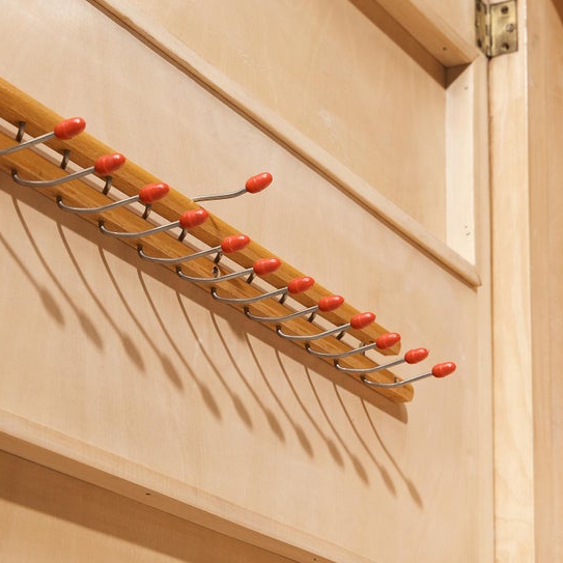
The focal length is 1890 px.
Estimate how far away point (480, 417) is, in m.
1.66
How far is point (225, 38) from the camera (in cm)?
146.3
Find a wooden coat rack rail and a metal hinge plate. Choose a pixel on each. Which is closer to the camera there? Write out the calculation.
Wooden coat rack rail: pixel (131, 219), depth ≈ 124.5 cm
Metal hinge plate: pixel (496, 27), depth ≈ 184.8 cm
Compare the depths: 124.5 < 184.8
Answer: wooden coat rack rail
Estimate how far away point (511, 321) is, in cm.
171.8
